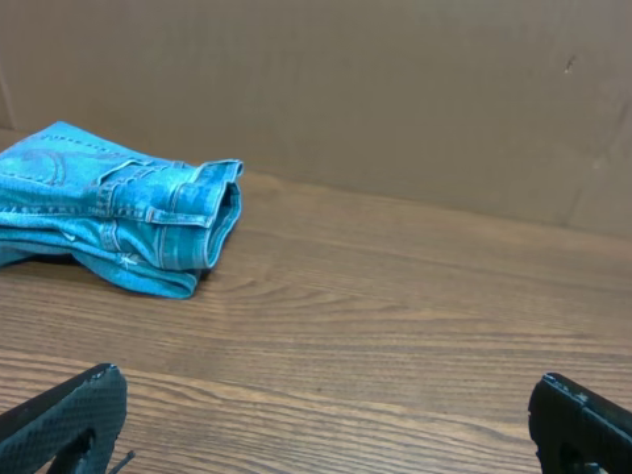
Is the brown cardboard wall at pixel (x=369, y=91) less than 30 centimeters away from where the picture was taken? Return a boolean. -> False
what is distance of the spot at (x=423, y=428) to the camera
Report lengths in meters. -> Looks like 0.29 meters.
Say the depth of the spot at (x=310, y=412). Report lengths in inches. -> It's 11 inches away.
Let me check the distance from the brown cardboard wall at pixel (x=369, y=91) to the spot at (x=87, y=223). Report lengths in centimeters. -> That's roughly 37 centimeters.
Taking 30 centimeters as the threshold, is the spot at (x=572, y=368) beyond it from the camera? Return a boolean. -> True
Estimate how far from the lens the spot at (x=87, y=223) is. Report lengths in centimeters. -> 36 centimeters.
